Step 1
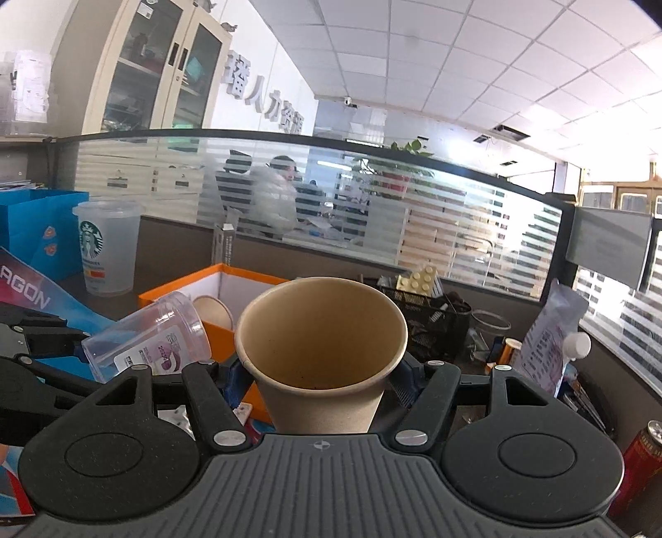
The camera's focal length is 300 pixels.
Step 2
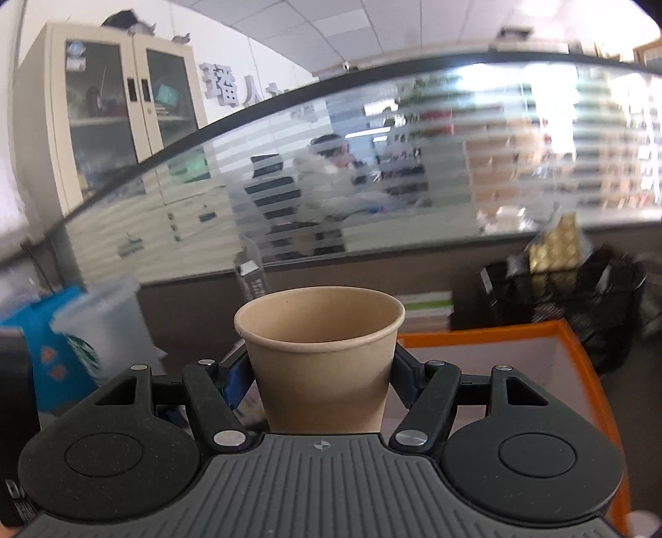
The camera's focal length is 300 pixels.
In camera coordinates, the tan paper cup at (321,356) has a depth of 8.7 centimeters.
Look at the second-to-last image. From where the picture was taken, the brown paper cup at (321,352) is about 14.8 centimeters away.
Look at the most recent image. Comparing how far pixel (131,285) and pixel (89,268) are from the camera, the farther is pixel (89,268).
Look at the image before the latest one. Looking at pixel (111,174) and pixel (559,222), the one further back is pixel (111,174).
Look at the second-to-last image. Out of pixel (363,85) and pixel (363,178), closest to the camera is pixel (363,178).
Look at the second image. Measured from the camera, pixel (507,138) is 27.1 centimeters away.
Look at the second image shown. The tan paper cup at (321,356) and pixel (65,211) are 93.3 centimeters apart.
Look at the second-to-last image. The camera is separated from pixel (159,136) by 61.4 centimeters.
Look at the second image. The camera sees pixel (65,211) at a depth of 64.3 centimeters.
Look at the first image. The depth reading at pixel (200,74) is 120.5 centimeters.
